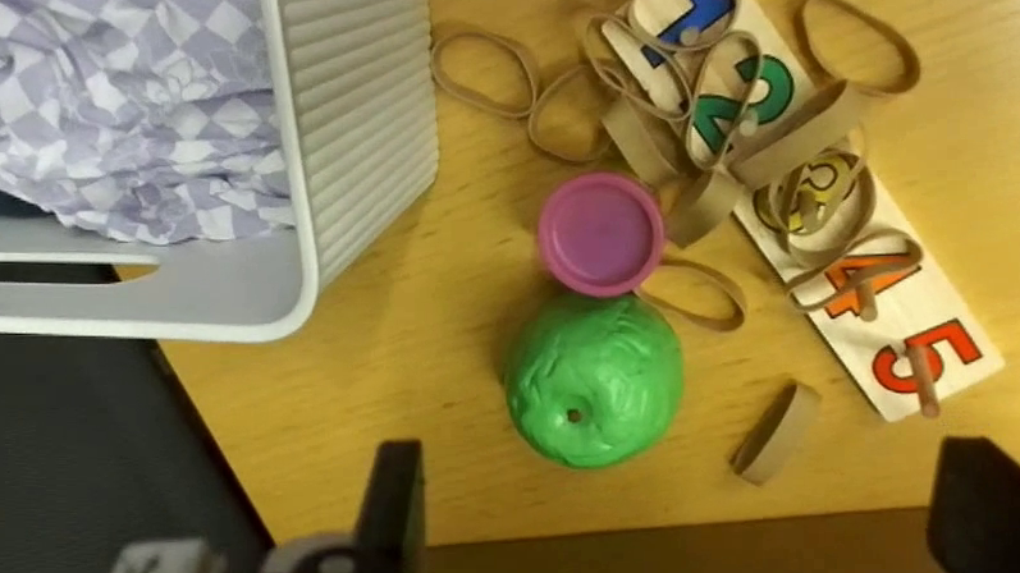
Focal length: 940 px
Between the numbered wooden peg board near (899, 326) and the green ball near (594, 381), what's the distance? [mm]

138 mm

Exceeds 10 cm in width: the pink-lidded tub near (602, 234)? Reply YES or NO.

NO

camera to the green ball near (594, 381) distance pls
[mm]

388 mm

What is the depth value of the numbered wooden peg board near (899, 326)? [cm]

41 cm

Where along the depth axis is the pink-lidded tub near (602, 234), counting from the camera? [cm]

38 cm

